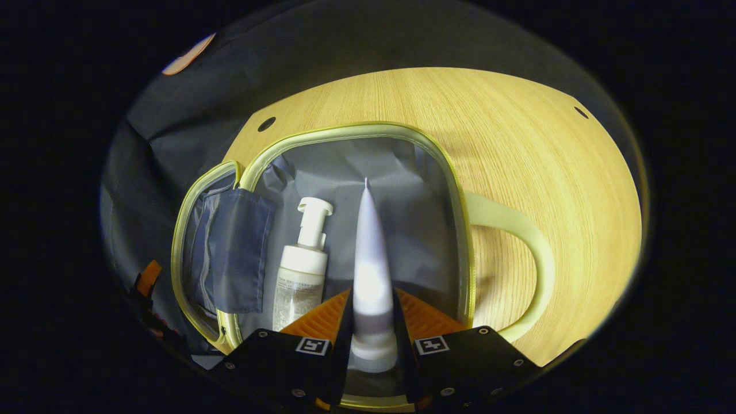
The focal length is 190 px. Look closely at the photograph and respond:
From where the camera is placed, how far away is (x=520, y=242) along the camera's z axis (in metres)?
0.138

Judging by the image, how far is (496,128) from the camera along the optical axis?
189 millimetres

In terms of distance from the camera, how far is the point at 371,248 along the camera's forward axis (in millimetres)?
139

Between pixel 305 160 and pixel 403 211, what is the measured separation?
0.123 meters

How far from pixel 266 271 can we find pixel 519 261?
10.63 inches

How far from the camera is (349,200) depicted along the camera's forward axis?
0.634 feet

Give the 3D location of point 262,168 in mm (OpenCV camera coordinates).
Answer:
(-123, -58, 180)

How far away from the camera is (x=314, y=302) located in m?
0.138

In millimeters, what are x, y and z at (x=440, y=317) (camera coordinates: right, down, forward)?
(43, 72, 90)

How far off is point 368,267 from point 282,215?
137 mm

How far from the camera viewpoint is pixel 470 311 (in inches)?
3.15

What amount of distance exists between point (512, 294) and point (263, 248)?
26.9 centimetres

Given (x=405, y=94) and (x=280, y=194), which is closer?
(x=280, y=194)

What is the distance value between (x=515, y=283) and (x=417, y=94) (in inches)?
13.22

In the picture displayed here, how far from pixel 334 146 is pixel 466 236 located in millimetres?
144

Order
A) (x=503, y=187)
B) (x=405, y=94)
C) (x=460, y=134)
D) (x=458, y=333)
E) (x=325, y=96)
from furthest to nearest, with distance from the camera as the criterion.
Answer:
1. (x=325, y=96)
2. (x=405, y=94)
3. (x=460, y=134)
4. (x=503, y=187)
5. (x=458, y=333)

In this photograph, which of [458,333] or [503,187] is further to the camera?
[503,187]

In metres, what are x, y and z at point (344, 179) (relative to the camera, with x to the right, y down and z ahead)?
(-0.028, -0.042, 0.199)

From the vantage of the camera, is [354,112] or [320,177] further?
[354,112]

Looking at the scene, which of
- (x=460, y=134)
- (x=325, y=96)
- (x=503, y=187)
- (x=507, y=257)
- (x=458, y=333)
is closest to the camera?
(x=458, y=333)

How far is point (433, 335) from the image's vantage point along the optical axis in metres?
0.072

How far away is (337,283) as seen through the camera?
0.540ft

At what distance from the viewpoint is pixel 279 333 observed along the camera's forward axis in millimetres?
65
